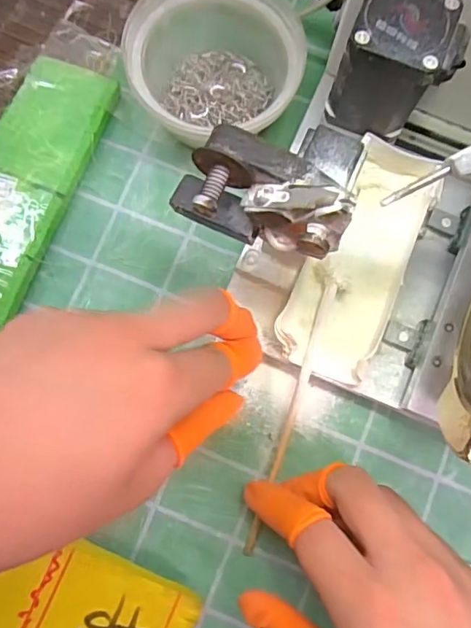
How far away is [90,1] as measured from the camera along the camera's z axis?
0.346 m

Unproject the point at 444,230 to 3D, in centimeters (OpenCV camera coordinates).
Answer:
(11.9, -4.8, 29.4)

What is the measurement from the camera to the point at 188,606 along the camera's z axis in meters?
0.258

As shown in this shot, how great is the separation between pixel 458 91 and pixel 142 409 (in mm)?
235

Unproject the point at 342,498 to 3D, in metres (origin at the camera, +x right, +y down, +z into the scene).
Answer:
(0.050, 0.086, 0.237)

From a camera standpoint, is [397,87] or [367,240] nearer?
[397,87]

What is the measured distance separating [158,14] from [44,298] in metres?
0.177

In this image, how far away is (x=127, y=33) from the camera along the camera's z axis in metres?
0.281

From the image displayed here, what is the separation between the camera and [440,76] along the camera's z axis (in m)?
0.226

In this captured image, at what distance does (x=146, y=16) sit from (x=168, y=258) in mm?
135

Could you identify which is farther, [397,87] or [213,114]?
[213,114]

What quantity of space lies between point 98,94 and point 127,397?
227 mm

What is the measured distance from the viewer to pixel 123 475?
0.587 feet

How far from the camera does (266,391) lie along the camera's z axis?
301mm

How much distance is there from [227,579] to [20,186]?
0.257m

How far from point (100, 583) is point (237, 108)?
27.6cm

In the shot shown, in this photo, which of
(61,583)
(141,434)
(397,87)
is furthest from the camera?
(61,583)

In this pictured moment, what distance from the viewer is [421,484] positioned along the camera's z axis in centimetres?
29.3

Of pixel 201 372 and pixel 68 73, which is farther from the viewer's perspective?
pixel 68 73

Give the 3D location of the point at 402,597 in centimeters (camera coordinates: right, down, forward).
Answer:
(6.3, 10.7, 19.3)

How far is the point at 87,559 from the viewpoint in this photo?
259 mm

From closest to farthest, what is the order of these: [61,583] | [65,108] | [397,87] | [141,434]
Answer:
[141,434] < [397,87] < [61,583] < [65,108]

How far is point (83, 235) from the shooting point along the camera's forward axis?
0.315 m
